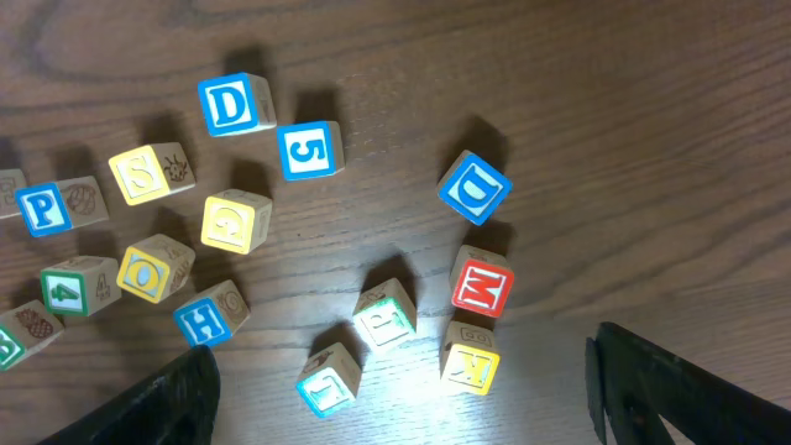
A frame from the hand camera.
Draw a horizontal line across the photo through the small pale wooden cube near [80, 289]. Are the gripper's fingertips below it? Yes.
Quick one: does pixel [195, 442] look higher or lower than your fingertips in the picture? Lower.
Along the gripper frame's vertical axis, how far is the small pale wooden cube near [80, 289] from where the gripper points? Down: 0.076m.
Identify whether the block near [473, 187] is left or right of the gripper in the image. Right.
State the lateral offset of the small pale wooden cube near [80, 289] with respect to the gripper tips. Left: 0.201m.
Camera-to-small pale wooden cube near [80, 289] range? 0.256m.
